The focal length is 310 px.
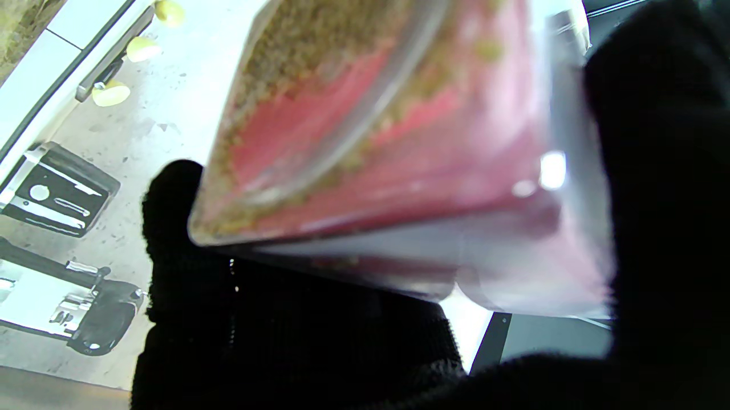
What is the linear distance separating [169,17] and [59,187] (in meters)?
0.302

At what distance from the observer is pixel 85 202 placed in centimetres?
43.3

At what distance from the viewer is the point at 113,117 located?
448mm

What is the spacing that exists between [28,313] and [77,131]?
0.840 ft

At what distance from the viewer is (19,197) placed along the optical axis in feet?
1.316

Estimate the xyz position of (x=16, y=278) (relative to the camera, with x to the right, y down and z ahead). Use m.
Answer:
(-0.448, 0.099, 0.404)

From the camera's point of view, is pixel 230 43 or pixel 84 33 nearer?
pixel 84 33

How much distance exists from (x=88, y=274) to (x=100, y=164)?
15.7 centimetres

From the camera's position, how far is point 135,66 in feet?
1.523

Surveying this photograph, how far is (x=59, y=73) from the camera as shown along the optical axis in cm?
41.8

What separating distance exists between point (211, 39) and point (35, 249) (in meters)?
0.401

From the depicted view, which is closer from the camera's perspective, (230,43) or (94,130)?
(94,130)

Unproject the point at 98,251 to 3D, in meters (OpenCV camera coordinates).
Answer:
(-0.368, 0.069, 0.444)

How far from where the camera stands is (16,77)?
0.378 metres

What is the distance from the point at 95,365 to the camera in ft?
1.490

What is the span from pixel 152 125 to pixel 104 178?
0.102 m

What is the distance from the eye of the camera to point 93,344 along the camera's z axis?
17.72 inches

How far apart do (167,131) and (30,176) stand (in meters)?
0.177

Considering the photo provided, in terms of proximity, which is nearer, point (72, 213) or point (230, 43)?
point (72, 213)

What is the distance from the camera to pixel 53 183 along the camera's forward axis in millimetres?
417

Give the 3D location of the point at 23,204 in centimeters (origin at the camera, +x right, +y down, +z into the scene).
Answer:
(-43.7, 0.2, 40.3)
